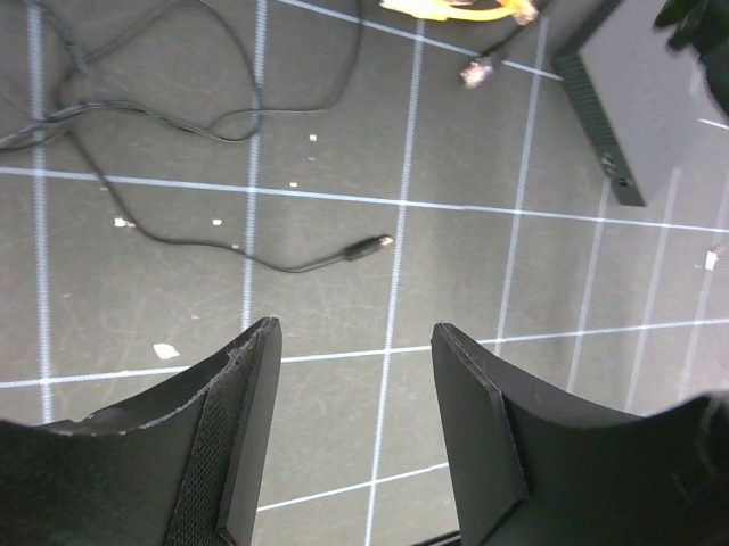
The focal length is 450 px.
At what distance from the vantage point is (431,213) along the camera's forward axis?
323 millimetres

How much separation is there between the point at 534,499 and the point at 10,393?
10.45 inches

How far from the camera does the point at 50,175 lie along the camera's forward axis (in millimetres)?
218

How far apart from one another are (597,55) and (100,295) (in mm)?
373

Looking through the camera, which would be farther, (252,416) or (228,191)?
(228,191)

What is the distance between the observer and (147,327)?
0.252 metres

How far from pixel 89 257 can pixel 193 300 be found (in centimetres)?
5.8

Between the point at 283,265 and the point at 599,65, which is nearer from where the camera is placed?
the point at 283,265

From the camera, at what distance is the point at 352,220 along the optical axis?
0.973ft

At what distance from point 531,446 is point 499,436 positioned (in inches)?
0.59

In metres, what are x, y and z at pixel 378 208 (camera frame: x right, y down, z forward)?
(0.009, -0.045, 0.303)

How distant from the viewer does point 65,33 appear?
210 mm

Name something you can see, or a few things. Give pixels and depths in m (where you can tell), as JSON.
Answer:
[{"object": "thin black wire", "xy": [370, 246]}, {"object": "switch box", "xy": [655, 102], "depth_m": 0.372}, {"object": "black cable", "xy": [477, 76]}]

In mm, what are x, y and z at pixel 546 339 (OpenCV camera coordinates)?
(164, 58, 406)

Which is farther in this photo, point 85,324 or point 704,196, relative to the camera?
point 704,196

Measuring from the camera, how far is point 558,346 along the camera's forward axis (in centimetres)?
41.5

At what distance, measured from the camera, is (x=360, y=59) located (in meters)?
0.278

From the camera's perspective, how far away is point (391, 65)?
11.31 inches
